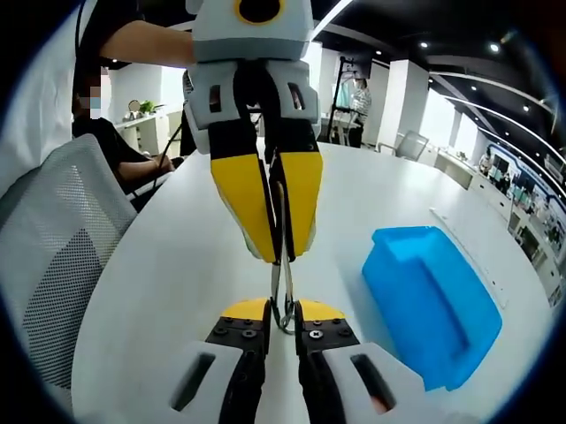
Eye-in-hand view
The distance between the lens and point (426,293) is one hundred fifty-eight millimetres.
Of point (380,225) and point (409,263), the one sitting further away is point (380,225).
The estimated depth of point (248,181) from the camera is seventy-four millimetres.
The camera is separated from point (357,69) by one thousand two hundred sixty-one millimetres.
Depth comparison of point (301,291) and point (188,97): the farther is point (301,291).
The estimated distance from point (357,69) to point (301,291) is one thousand nine hundred fifty-three millimetres.
